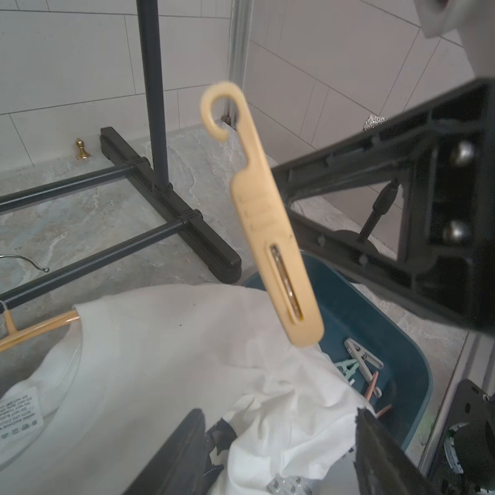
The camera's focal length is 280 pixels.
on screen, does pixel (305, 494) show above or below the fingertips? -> below
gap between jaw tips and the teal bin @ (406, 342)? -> 31.3 cm
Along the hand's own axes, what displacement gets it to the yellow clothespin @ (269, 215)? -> left 0.4 cm, then up 6.2 cm, then forward 1.7 cm
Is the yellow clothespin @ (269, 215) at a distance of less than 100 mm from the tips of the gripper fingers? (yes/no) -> yes
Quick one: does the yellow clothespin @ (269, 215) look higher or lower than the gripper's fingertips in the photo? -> higher
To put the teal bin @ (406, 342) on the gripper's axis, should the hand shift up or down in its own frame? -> down
